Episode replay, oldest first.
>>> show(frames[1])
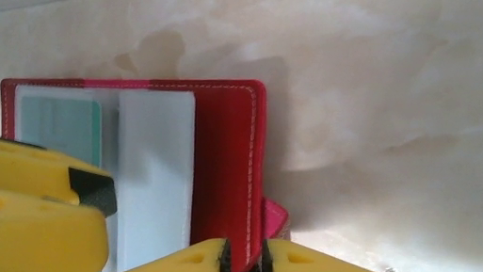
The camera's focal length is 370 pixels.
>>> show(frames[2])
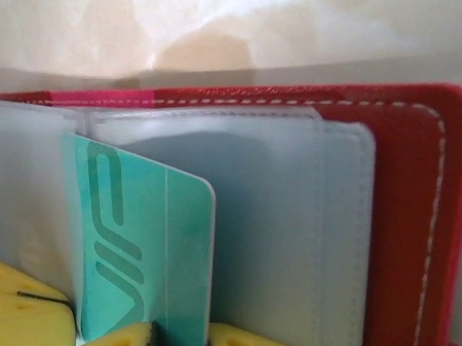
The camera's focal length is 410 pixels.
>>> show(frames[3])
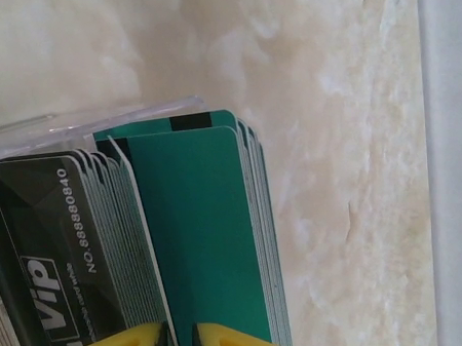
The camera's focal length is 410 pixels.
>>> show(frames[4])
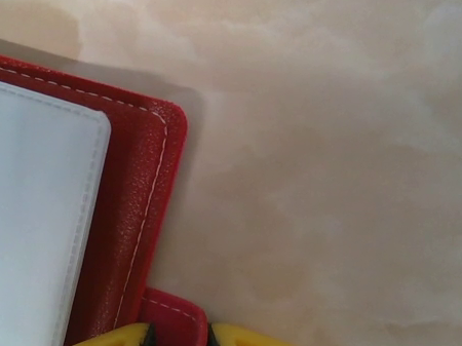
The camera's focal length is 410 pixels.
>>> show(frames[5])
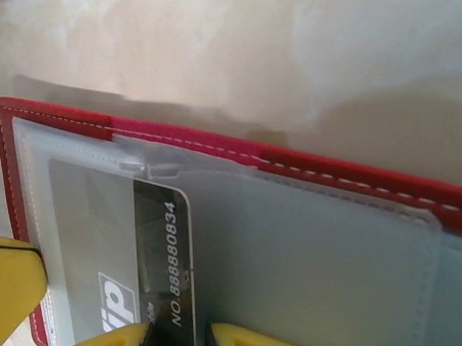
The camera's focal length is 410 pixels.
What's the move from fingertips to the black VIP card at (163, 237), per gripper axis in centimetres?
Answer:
It needs 0.4 centimeters left, 2.6 centimeters up and 0.5 centimeters forward.
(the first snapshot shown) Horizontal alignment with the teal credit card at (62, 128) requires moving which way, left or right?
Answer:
The teal credit card at (62, 128)? left.
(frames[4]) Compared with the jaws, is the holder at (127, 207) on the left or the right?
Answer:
The holder at (127, 207)? left.
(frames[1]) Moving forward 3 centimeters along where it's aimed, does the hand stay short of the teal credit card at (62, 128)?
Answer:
yes
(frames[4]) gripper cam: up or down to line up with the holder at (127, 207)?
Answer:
Up in the wrist-cam view.
